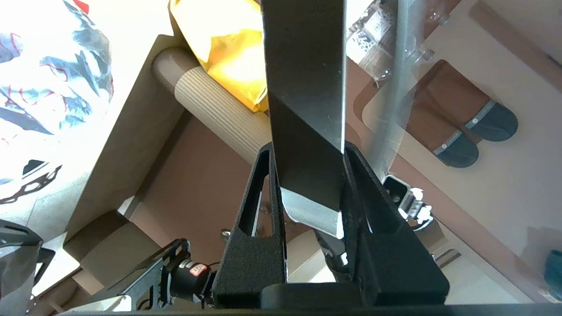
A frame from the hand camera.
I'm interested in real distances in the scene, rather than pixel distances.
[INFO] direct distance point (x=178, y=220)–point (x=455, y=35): 1277 mm
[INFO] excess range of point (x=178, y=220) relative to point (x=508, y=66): 501 mm
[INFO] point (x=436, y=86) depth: 871 mm
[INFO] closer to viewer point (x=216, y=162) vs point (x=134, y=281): point (x=134, y=281)
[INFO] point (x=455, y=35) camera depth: 827 mm
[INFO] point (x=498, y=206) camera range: 933 mm
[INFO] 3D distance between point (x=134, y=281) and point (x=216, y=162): 691 mm
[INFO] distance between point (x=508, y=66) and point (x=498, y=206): 449 mm
